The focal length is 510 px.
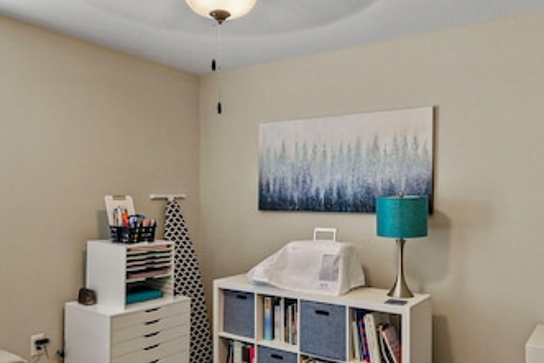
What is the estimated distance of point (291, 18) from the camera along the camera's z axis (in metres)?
2.91

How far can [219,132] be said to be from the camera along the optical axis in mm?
4207

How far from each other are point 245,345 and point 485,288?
1.57m

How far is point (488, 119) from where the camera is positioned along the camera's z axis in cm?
294

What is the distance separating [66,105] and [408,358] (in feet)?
8.49

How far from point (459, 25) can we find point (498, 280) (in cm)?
152

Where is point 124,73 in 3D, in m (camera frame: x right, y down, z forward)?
(-1.06, -0.78, 3.69)

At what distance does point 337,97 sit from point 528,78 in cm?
122

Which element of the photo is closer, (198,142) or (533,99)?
(533,99)

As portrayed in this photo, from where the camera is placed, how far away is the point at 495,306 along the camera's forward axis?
2.88 meters

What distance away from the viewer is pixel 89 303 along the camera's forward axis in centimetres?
323

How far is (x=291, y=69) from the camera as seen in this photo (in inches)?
148

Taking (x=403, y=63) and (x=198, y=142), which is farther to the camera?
(x=198, y=142)

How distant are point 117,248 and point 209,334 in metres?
1.25

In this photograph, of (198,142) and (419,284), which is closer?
(419,284)

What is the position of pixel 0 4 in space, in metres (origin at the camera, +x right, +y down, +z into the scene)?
(-1.46, -0.96, 2.80)

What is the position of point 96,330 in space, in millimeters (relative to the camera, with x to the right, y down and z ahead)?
(-1054, 901, 3059)

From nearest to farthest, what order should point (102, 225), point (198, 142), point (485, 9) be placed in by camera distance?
point (485, 9) < point (102, 225) < point (198, 142)

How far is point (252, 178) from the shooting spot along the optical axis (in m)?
3.98

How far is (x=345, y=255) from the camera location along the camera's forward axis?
3089 millimetres

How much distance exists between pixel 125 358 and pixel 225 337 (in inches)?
26.7

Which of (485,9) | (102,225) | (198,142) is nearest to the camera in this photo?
(485,9)

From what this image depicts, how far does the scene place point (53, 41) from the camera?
3.25 metres
